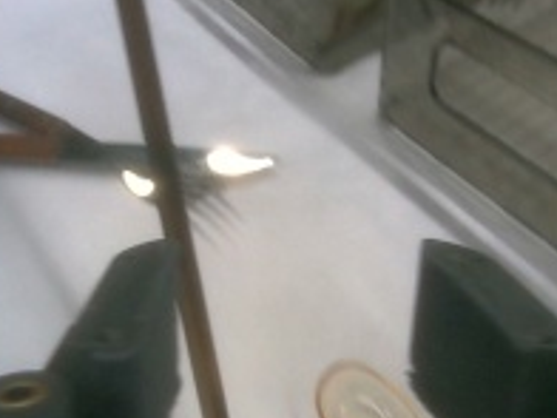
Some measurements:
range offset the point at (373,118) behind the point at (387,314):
7.0 centimetres
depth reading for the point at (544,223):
24.5 centimetres
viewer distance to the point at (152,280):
8.7 centimetres
